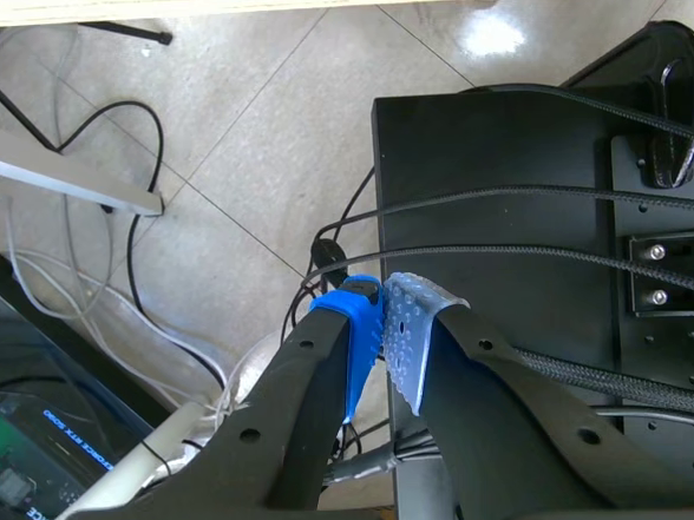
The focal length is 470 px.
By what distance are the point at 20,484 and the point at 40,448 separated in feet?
0.17

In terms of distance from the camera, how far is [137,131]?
803mm

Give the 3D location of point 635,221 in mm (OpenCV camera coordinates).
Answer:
(198, -27, 317)

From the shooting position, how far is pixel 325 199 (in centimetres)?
81.0

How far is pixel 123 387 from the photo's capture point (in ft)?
2.41

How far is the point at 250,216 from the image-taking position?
807 mm

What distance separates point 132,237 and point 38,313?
18.6 centimetres

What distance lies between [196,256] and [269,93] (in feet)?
1.01

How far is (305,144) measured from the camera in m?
0.81

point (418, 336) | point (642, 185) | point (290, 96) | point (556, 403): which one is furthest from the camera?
point (290, 96)

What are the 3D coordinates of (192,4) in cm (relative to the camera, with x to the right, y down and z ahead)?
(-3.3, -5.5, 10.1)

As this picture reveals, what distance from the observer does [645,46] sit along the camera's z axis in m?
0.32

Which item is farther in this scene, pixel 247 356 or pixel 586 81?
pixel 247 356

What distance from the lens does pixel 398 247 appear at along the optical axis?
1.060 feet

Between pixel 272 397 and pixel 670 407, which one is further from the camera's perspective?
pixel 670 407

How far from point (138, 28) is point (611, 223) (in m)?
0.80

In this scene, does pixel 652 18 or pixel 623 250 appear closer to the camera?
pixel 623 250

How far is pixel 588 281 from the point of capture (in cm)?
32.3

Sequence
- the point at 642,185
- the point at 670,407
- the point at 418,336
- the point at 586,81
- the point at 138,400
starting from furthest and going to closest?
the point at 138,400
the point at 586,81
the point at 642,185
the point at 670,407
the point at 418,336

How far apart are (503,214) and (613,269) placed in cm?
8.6

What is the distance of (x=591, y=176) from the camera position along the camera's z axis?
1.057 feet

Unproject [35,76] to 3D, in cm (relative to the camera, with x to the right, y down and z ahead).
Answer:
(-53.8, -31.9, 80.3)

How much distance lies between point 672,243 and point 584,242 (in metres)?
0.06
